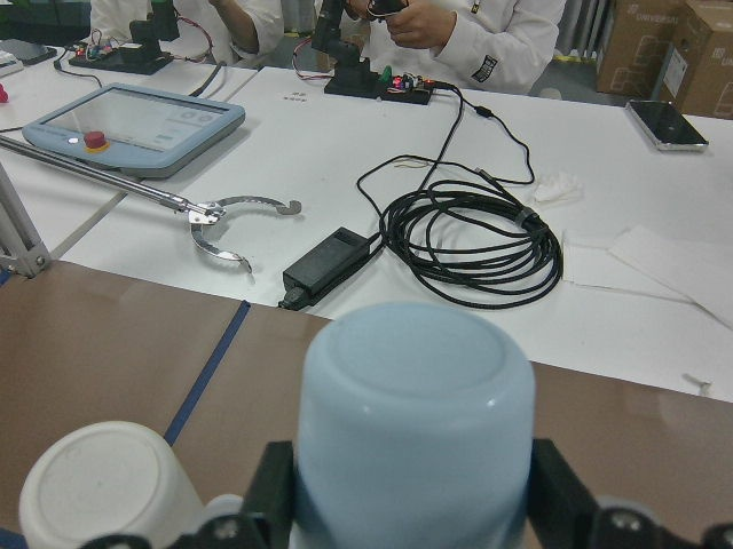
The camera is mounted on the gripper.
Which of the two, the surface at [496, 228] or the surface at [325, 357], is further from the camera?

The farther one is the surface at [496, 228].

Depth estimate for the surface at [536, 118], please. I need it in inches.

About 36.2 in.

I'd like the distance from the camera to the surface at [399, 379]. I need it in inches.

Looks like 4.7 in.

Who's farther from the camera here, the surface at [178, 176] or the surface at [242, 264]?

The surface at [178, 176].

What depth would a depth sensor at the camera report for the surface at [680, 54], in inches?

Approximately 88.5 in.

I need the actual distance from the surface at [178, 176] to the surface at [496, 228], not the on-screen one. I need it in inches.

I'd say 18.3 in.

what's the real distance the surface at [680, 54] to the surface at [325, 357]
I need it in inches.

Around 105.6 in, point to point.

